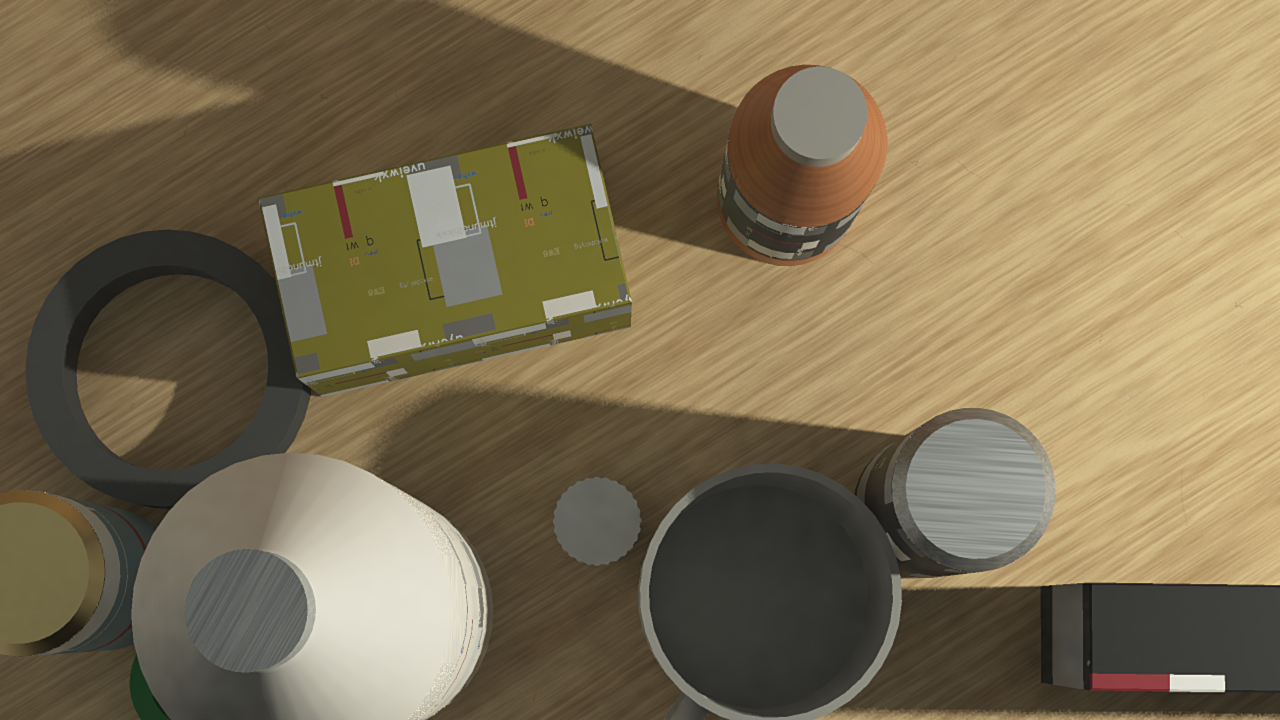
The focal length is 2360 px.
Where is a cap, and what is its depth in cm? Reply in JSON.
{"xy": [597, 521], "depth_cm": 87.3}
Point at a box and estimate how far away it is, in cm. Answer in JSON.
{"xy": [447, 261], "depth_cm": 82.4}
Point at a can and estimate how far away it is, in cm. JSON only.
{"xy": [67, 574], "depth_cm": 75.2}
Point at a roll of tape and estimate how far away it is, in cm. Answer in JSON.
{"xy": [74, 322], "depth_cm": 87.2}
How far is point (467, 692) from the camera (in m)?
0.882
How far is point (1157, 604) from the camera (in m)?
0.795
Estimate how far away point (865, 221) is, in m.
0.903
